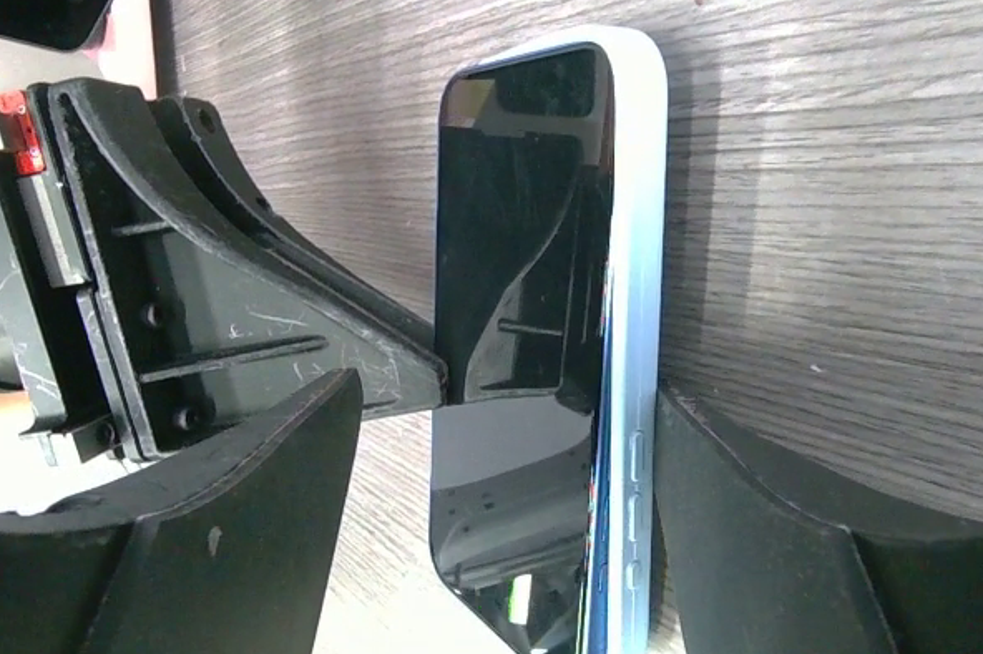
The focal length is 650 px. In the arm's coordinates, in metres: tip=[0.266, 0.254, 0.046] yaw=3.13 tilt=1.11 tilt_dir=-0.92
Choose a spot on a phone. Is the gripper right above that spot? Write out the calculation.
Phone: at (533, 419)
Spot straight below the gripper: (521, 391)
Gap right in the picture ≈ 0.004 m
Gap up in the picture ≈ -0.006 m
Picture right, in the arm's axes = (cos(yaw), sin(yaw)) = (cos(3.13), sin(3.13)) = (-1.000, 0.012)
Picture up, in the arm's axes = (-sin(yaw), cos(yaw)) = (-0.012, -1.000)
Move = gap right × picture right + gap up × picture up = 0.004 × (-1.000, 0.012) + (-0.006) × (-0.012, -1.000) = (-0.004, 0.006) m
Goal = tip + move = (0.266, 0.254) + (-0.004, 0.006) = (0.262, 0.260) m
Length of the move = √((-0.004)² + 0.006²) = 0.007 m
Lined up (within 0.02 m)? 0.007 < 0.02, so yes
